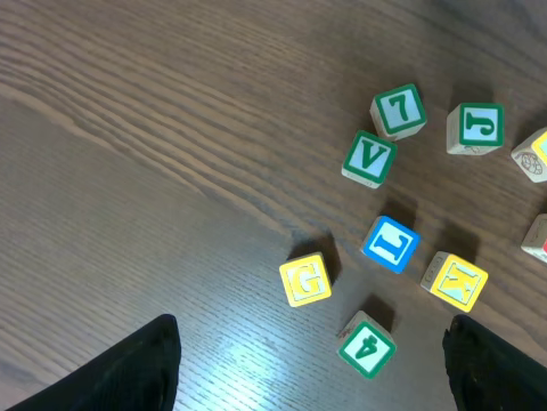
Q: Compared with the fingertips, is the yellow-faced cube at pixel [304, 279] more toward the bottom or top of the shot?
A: Top.
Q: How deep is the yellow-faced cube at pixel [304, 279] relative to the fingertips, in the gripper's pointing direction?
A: 136mm.
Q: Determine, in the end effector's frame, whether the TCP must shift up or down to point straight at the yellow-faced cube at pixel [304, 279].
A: Down.
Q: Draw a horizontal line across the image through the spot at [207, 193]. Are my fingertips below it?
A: Yes.
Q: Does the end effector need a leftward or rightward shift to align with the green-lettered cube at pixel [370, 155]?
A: Right.
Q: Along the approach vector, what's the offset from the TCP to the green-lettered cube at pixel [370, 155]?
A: 176mm.
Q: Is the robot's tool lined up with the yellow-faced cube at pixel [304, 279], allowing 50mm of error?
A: No.
